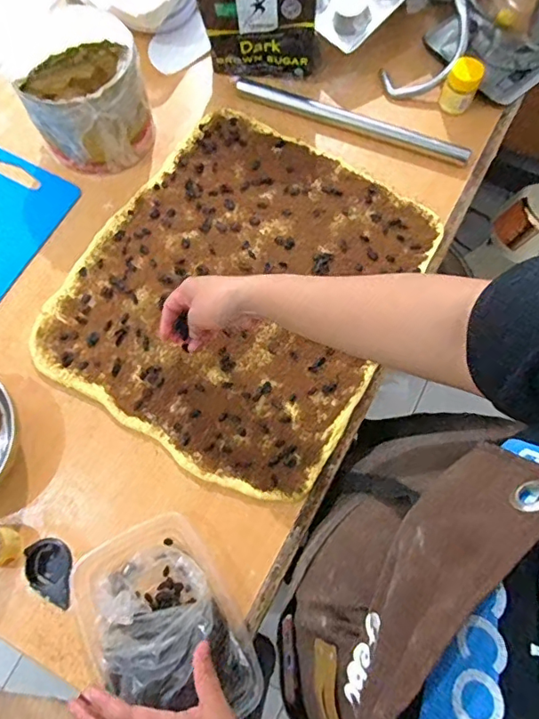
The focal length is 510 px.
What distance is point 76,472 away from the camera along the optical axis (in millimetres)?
608

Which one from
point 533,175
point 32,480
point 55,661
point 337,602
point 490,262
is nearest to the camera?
point 337,602

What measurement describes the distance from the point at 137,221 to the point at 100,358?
0.193 metres

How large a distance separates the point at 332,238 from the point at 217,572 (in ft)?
1.423

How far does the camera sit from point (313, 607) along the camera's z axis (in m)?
0.402

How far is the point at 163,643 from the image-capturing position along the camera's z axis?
500 millimetres

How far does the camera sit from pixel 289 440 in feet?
1.982

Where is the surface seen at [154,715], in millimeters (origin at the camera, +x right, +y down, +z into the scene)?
(-96, 297, 427)

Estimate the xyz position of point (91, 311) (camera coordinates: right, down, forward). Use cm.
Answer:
(-22.7, -6.2, 65.2)

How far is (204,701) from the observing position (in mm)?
439

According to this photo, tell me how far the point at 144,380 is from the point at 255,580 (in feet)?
0.874

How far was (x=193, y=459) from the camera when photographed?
0.597 meters

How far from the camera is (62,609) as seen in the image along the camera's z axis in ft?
1.826

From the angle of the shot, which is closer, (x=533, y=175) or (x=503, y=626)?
(x=503, y=626)

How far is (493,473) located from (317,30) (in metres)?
0.703

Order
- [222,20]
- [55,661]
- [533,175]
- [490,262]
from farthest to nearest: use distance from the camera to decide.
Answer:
[533,175] > [490,262] > [222,20] > [55,661]

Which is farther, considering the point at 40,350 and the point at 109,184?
the point at 109,184

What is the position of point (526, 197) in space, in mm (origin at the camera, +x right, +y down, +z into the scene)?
(546, -343, 1091)

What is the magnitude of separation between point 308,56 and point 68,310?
19.11 inches

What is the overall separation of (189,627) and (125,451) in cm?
20.7

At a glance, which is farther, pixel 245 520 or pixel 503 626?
pixel 245 520

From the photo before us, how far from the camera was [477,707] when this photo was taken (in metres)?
0.221

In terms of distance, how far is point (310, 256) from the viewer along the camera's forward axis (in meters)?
0.665
